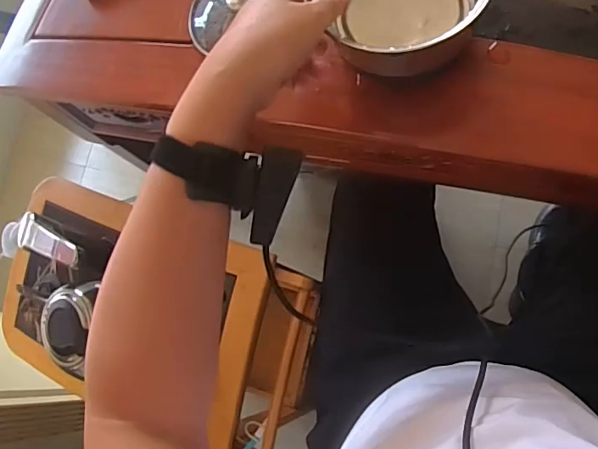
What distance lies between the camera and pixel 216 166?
0.345 m

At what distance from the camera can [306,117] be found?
0.561 meters

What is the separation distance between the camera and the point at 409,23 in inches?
18.02

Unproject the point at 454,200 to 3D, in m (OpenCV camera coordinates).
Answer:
(0.355, -0.055, 1.153)

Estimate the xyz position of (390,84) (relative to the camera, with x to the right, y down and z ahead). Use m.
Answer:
(0.088, -0.139, 0.504)

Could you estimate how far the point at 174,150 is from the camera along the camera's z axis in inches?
13.20

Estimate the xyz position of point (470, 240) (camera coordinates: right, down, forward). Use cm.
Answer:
(38.5, 3.7, 113.2)

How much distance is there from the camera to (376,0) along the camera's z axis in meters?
0.460

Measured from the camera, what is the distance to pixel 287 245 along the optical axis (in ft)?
3.718

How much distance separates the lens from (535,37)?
0.458m

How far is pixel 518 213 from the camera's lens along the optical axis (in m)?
1.158

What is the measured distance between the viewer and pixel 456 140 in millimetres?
504
